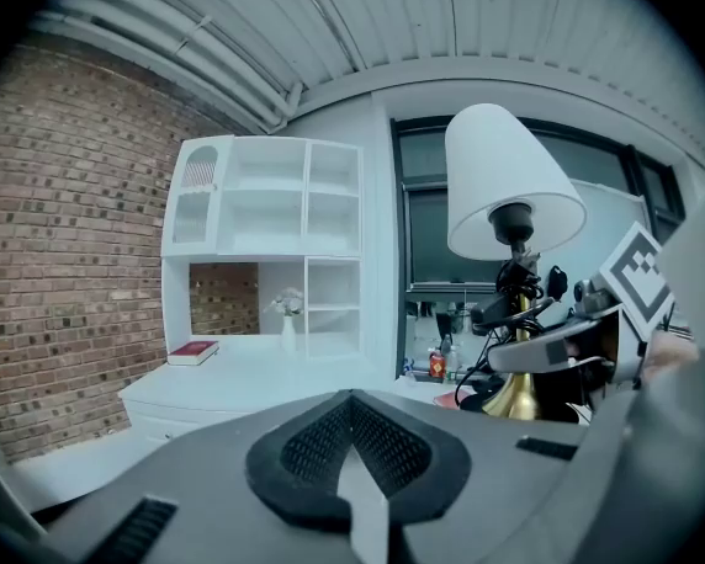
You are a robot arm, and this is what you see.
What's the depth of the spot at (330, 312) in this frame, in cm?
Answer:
Somewhere near 119.7 cm.
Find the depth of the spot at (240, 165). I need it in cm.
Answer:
I'd estimate 90.3 cm.
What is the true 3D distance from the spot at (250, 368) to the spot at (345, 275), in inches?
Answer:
That's roughly 29.1 in.
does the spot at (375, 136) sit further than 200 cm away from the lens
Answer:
No
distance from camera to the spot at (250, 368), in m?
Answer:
I'd say 0.694 m.
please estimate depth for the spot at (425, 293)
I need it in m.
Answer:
That's 1.252 m.
